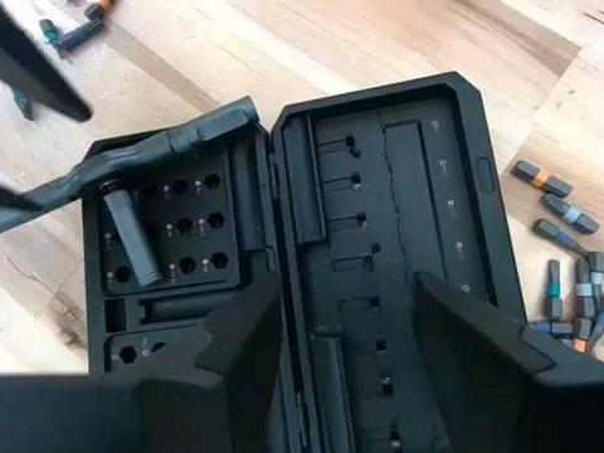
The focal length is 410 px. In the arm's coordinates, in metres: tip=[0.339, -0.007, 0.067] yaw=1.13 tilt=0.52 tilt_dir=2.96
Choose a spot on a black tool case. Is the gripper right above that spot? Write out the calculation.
Black tool case: pixel (352, 239)
Going straight down, the gripper lands at: (361, 293)
Offset right in the picture ≈ -0.004 m
Offset up in the picture ≈ 0.022 m
Picture right, in the arm's axes = (cos(yaw), sin(yaw)) = (cos(1.13), sin(1.13)) = (0.427, 0.904)
Picture up, in the arm's axes = (-sin(yaw), cos(yaw)) = (-0.904, 0.427)
Move = offset right × picture right + offset up × picture up = -0.004 × (0.427, 0.904) + 0.022 × (-0.904, 0.427) = (-0.022, 0.006) m
Target = tip + move = (0.339, -0.007) + (-0.022, 0.006) = (0.317, -0.001) m
Length of the move = √((-0.022)² + 0.006²) = 0.023 m
Lined up (within 0.02 m)? 0.023 ≥ 0.02, so no
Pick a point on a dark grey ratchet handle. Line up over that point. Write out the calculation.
Dark grey ratchet handle: pixel (102, 170)
Going straight down, the gripper lands at: (361, 293)
Offset right in the picture ≈ -0.109 m
Offset up in the picture ≈ 0.051 m
Picture right, in the arm's axes = (cos(yaw), sin(yaw)) = (cos(1.13), sin(1.13)) = (0.427, 0.904)
Picture up, in the arm's axes = (-sin(yaw), cos(yaw)) = (-0.904, 0.427)
Move = offset right × picture right + offset up × picture up = -0.109 × (0.427, 0.904) + 0.051 × (-0.904, 0.427) = (-0.093, -0.077) m
Target = tip + move = (0.339, -0.007) + (-0.093, -0.077) = (0.246, -0.084) m
Length of the move = √((-0.093)² + (-0.077)²) = 0.121 m
Lined up already (within 0.02 m)? 0.121 ≥ 0.02, so no
